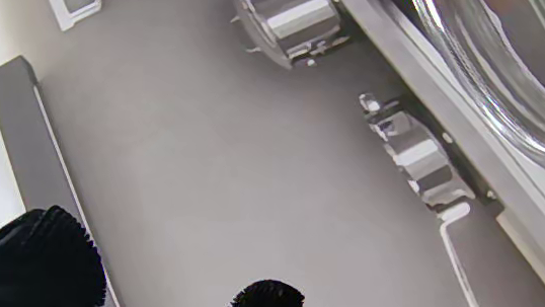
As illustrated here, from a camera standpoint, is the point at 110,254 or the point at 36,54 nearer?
the point at 110,254

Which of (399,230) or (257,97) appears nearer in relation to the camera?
(399,230)

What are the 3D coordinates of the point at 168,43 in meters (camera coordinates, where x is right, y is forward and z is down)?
(-0.114, 0.638, -0.120)

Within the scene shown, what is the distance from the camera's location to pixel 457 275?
0.452 metres

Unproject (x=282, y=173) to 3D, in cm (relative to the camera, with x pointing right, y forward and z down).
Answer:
(1.0, 53.2, 2.1)

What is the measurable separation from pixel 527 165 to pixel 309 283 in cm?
22.3

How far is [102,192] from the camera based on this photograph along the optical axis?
1.831ft

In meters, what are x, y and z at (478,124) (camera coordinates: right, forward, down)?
(0.194, 0.521, -0.026)

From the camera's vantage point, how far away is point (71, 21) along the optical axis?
0.677 metres

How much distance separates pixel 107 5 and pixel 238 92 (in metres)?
0.213

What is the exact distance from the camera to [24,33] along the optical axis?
67.7cm

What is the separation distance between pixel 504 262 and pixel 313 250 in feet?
0.532

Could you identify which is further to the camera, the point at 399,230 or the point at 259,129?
the point at 259,129

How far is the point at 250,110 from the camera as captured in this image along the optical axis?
57.5cm

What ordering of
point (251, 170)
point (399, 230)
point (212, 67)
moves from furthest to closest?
1. point (212, 67)
2. point (251, 170)
3. point (399, 230)

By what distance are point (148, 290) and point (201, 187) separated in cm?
10.9

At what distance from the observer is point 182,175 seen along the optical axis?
0.551 m

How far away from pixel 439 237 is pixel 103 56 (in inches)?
16.37

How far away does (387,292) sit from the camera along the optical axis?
1.492 ft

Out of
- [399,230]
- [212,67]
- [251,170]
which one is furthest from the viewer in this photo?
[212,67]

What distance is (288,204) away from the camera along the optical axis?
51.4 cm

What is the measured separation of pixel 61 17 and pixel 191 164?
270 mm

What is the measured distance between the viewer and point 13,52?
66.3 cm
